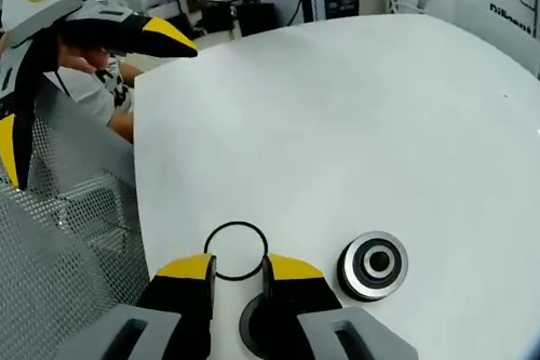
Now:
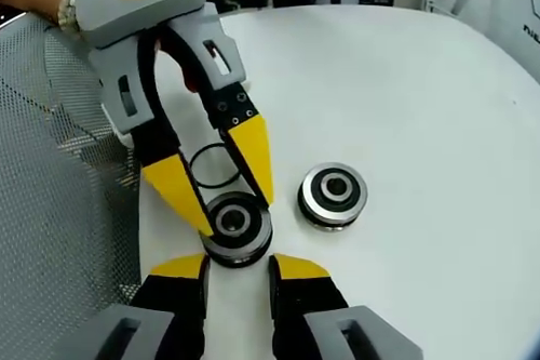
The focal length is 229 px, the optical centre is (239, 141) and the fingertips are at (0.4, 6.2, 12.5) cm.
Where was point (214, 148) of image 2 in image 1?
[232, 225]
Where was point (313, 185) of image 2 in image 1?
[354, 263]
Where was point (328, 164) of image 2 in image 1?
[365, 229]
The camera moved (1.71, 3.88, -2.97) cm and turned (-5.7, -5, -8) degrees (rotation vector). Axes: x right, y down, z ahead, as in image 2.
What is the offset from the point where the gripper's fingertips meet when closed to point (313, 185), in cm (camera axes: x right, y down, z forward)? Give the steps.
In image 1: (354, 263)
Lens distortion: too large to triangulate
Depth by eye ≈ 13.2 cm
Right of the camera ≈ 4.5 cm
Down from the camera ≈ 2.6 cm
From the fingertips = (right, down, depth) - fingertips = (4.5, 2.6, 13.2) - (0.4, 6.2, 12.5) = (4.1, -3.6, 0.7) cm
Between the fingers? no
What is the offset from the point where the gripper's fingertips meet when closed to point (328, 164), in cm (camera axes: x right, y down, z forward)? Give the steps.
In image 1: (365, 229)
Lens distortion: too large to triangulate
Depth by eye ≈ 14.0 cm
Right of the camera ≈ 5.8 cm
Down from the camera ≈ 1.5 cm
From the fingertips = (right, down, depth) - fingertips = (5.8, 1.5, 14.0) - (0.4, 6.2, 12.5) = (5.4, -4.7, 1.5) cm
Between the fingers? no
